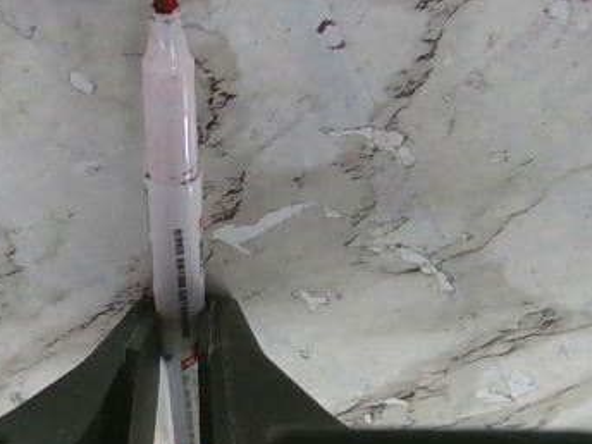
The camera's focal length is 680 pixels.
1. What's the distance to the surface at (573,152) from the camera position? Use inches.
5.1 inches
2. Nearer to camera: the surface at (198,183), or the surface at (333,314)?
the surface at (198,183)
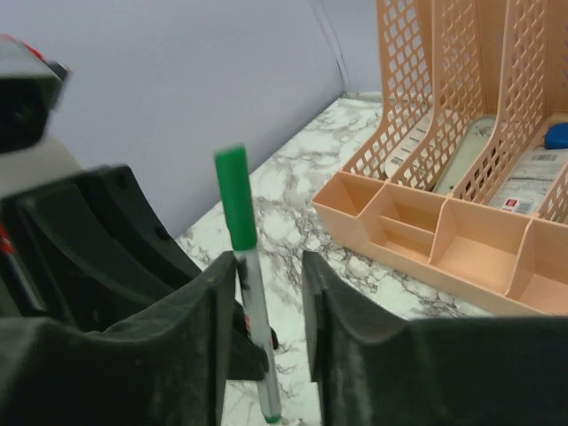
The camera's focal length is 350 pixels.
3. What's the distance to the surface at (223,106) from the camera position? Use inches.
28.3 inches
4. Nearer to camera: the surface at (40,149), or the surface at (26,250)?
the surface at (26,250)
